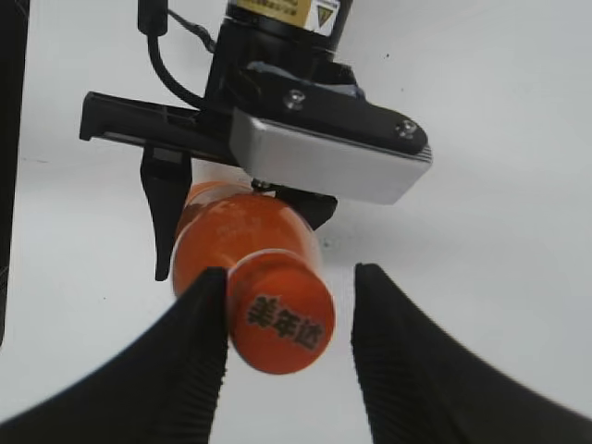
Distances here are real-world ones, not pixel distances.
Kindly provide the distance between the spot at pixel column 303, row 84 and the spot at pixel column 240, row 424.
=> 31.4 cm
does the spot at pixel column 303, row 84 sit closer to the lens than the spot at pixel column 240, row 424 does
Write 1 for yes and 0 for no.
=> 1
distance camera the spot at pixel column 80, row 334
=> 34.5 cm
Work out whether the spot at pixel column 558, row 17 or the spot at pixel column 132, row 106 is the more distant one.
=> the spot at pixel column 558, row 17
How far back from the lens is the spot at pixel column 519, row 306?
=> 41.5 cm
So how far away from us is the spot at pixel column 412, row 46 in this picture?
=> 37.1 cm
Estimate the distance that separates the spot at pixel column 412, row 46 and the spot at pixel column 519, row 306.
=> 25.0 cm
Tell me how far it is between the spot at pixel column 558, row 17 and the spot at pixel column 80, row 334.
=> 46.6 cm
